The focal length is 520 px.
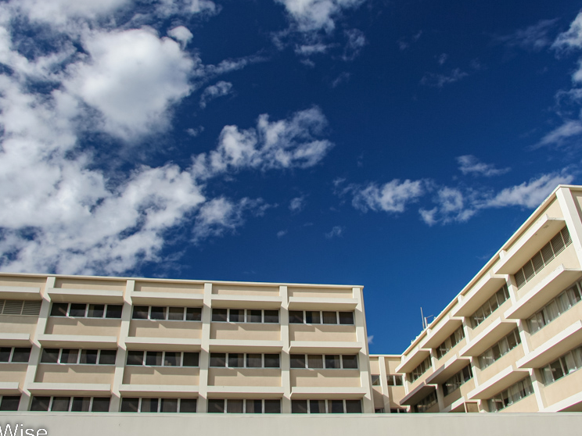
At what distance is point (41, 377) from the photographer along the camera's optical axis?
34.8 m

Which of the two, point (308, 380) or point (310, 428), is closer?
point (310, 428)

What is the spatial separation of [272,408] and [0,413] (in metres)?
17.9

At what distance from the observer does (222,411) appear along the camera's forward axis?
3569 cm

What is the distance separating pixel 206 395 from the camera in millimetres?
35529

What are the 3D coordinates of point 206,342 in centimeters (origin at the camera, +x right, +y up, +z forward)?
(-611, -898, 3706)

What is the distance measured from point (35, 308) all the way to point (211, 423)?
63.2 feet

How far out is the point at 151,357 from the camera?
120 ft

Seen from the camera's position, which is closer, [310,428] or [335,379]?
[310,428]

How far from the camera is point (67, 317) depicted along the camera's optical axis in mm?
36935

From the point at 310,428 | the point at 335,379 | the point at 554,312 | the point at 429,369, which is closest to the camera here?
the point at 310,428

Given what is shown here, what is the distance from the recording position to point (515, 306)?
33813 millimetres

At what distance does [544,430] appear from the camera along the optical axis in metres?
25.5

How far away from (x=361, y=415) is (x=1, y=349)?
83.2 feet

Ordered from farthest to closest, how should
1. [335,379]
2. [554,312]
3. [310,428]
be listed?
[335,379], [554,312], [310,428]

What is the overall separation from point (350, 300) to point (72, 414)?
21443 mm

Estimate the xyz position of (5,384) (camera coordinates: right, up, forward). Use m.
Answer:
(-18.64, -10.87, 33.68)

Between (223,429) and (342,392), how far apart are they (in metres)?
13.6

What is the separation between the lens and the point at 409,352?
56.5 m

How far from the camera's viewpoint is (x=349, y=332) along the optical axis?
39.2 metres

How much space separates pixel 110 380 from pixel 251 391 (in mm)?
9653

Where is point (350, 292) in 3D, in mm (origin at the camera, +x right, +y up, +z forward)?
(4658, -5903, 40687)

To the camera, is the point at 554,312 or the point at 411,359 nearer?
the point at 554,312
